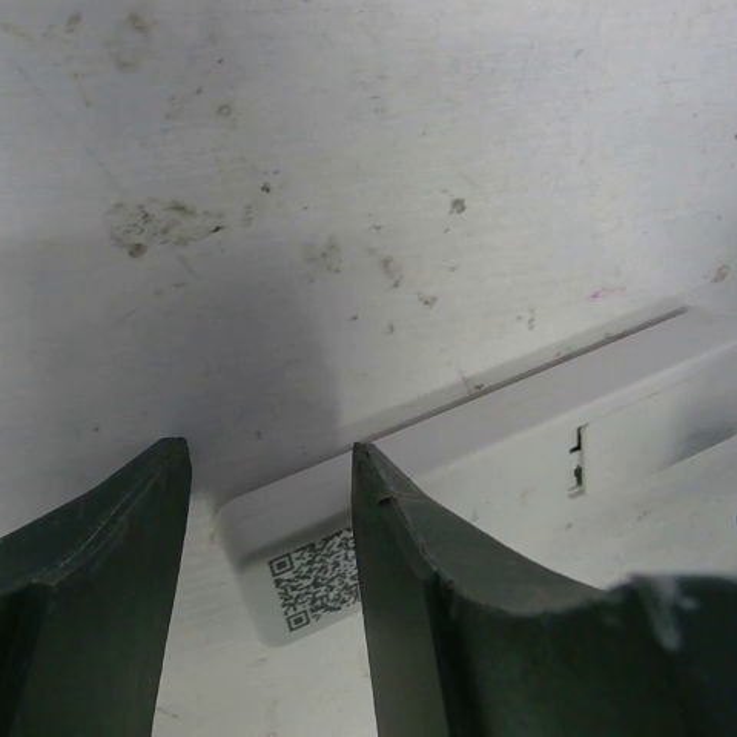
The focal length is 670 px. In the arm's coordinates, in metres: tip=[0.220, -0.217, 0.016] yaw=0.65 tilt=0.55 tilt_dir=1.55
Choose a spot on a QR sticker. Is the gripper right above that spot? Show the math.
QR sticker: pixel (315, 571)
Going straight down, the gripper lands at: (256, 432)
Offset right in the picture ≈ 0.007 m
Offset up in the picture ≈ -0.028 m
Picture right, in the arm's axes = (cos(yaw), sin(yaw)) = (cos(0.65), sin(0.65)) = (0.796, 0.605)
Picture up, in the arm's axes = (-sin(yaw), cos(yaw)) = (-0.605, 0.796)
Move = offset right × picture right + offset up × picture up = 0.007 × (0.796, 0.605) + (-0.028) × (-0.605, 0.796) = (0.023, -0.018) m
New position = tip + move = (0.220, -0.217) + (0.023, -0.018) = (0.243, -0.235) m
Distance to move = √(0.023² + (-0.018)²) = 0.029 m
Lined up (within 0.02 m)? 0.029 ≥ 0.02, so no
